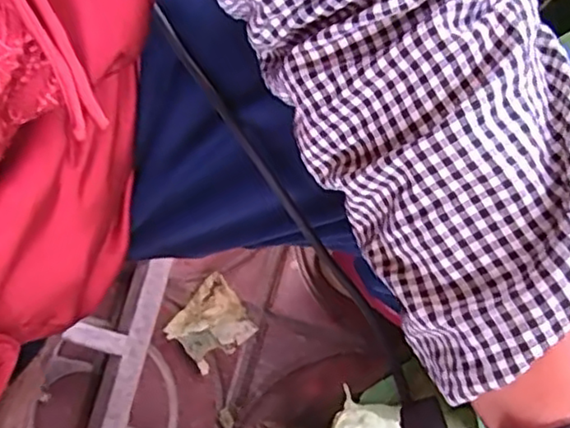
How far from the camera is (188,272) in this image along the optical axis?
74.3cm

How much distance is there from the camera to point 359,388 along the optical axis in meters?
0.708

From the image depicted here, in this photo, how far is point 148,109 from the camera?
34.5 centimetres

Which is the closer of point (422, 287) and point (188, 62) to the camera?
point (422, 287)

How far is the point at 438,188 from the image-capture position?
0.232 metres

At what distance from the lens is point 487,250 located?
231mm

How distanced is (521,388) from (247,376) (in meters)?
0.513

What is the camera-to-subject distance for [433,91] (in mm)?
234

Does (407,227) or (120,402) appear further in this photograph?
(120,402)

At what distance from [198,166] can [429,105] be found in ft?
0.466

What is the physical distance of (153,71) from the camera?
0.340 m

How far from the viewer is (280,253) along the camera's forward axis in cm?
75.2

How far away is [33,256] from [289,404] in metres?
0.453

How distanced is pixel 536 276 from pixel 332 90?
0.101 meters

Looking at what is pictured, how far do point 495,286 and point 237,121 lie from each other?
0.496 ft

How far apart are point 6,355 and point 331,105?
0.668ft

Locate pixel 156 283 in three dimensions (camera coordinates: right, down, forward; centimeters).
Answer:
(-13.9, 7.5, 71.4)

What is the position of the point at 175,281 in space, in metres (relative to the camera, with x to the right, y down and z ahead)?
(-0.123, 0.076, 0.738)

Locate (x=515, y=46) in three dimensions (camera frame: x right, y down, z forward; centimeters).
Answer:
(8.0, -5.8, 22.7)

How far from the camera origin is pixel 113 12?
9.75 inches

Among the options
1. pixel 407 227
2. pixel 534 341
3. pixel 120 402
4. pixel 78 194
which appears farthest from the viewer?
pixel 120 402

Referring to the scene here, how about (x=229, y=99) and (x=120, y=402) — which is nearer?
(x=229, y=99)

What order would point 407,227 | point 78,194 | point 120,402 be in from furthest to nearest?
1. point 120,402
2. point 78,194
3. point 407,227
